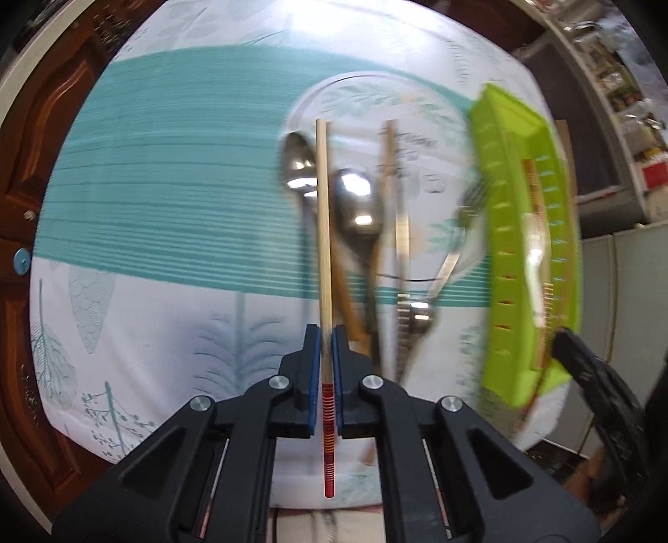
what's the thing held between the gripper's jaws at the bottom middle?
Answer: a chopstick
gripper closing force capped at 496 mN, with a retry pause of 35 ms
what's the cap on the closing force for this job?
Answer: 496 mN
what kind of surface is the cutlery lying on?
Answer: it's on a table covered with a white and teal cloth with leaf patterns.
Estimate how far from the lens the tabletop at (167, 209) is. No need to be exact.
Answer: About 15 centimetres.
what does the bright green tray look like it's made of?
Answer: plastic
